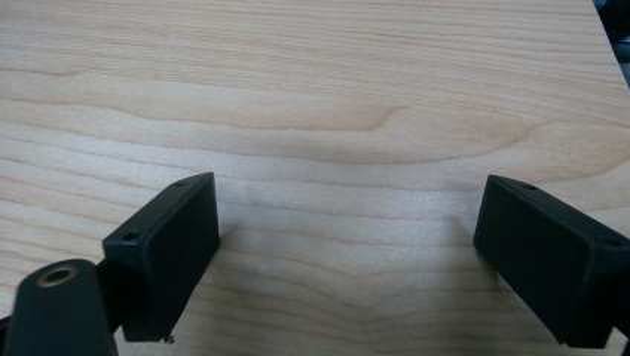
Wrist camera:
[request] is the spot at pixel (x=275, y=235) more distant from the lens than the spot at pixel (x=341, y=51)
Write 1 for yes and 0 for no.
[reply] 0
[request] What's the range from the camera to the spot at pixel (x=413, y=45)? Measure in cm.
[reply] 16.5 cm
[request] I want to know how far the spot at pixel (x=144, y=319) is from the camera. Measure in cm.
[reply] 6.9 cm
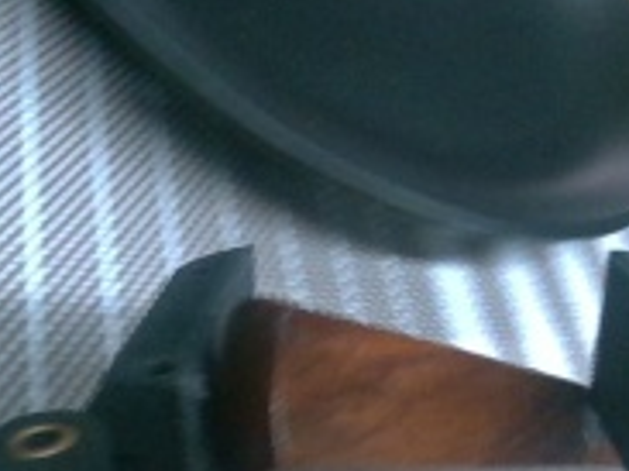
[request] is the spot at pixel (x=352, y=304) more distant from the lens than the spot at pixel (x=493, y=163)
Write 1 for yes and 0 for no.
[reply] 0
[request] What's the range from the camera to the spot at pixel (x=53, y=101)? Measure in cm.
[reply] 15.5 cm
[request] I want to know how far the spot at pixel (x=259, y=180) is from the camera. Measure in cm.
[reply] 16.9 cm
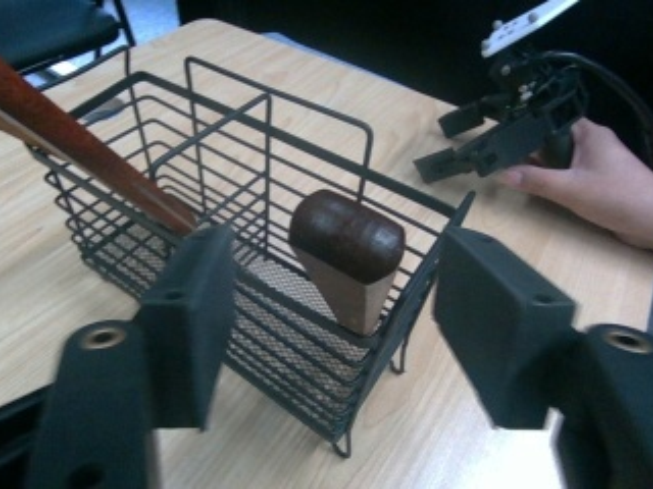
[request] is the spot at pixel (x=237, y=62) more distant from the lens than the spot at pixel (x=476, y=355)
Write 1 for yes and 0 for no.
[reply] 1
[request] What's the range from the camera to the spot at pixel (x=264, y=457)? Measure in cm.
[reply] 23.8 cm
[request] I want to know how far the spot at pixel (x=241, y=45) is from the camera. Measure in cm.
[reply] 56.5 cm
